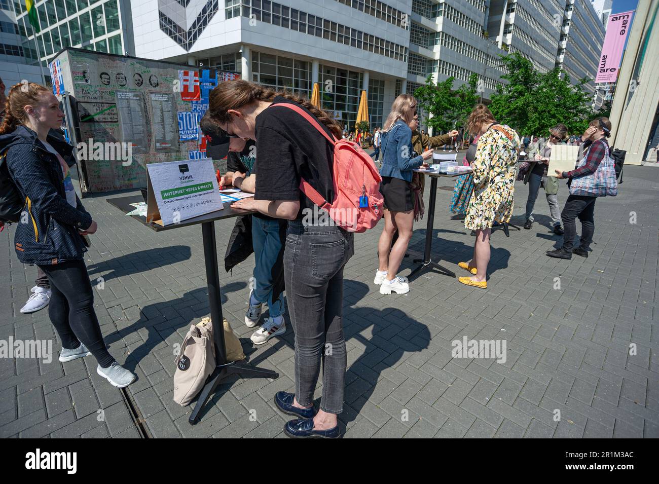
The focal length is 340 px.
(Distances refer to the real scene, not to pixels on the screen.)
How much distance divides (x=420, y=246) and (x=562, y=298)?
2.27 m

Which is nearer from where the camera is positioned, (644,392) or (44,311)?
(644,392)

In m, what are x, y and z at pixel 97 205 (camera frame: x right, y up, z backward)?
(-5.58, 0.89, -8.26)

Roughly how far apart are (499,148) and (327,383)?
3315mm

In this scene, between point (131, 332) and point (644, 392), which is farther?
point (131, 332)

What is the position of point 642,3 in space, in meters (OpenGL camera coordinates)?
(19.91, 15.18, -21.86)

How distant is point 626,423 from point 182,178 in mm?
3281

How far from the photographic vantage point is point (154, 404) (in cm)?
243

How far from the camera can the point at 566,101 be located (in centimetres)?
992

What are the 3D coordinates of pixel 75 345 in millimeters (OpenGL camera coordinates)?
(-2118, -867, -2869)

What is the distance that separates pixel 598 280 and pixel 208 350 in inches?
203

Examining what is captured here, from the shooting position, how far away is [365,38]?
33000 mm

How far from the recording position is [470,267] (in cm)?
489

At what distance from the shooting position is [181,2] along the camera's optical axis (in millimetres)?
27984

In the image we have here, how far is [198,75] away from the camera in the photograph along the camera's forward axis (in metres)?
10.1

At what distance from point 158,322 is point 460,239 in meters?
5.22

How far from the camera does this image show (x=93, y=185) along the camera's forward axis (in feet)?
30.6

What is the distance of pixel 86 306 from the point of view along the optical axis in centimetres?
252

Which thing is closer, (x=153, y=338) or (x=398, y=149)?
(x=153, y=338)

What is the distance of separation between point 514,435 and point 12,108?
395 cm

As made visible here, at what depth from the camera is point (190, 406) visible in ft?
7.94
